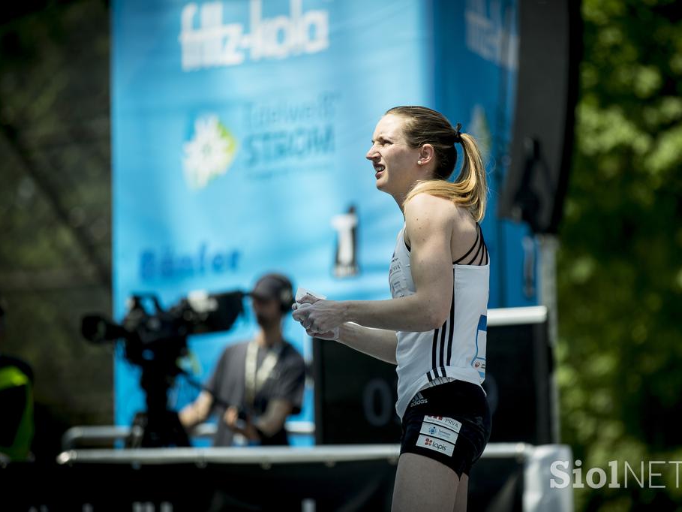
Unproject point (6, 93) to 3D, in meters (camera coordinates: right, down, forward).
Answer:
(-3.87, -1.88, 23.72)

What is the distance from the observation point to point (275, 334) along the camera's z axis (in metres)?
11.4

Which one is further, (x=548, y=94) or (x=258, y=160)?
(x=258, y=160)

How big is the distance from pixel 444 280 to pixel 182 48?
973cm

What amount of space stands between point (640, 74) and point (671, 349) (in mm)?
3728

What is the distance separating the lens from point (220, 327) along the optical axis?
1040 cm

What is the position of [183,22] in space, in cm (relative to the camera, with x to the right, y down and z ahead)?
(-117, -173, 1521)

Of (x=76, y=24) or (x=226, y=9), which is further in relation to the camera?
(x=76, y=24)

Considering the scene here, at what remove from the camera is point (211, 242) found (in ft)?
47.8

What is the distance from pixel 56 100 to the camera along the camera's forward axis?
22895mm

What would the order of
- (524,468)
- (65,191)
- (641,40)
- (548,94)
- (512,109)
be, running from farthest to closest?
(641,40)
(65,191)
(512,109)
(548,94)
(524,468)

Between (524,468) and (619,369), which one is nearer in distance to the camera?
(524,468)

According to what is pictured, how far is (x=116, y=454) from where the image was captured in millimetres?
9411

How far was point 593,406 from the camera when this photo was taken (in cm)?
2962

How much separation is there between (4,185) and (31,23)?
1926 millimetres

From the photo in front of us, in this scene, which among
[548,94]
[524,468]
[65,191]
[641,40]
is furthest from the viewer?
[641,40]

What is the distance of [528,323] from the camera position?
9.00 metres

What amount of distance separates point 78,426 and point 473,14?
32.8 feet

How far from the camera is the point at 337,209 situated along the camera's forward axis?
13.2 meters

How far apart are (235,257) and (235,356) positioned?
271 centimetres

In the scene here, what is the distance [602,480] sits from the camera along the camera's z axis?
33.9 feet

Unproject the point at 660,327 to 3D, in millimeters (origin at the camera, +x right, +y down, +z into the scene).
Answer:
(4345, 974, 27921)

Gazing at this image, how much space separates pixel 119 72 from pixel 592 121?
12.5 metres
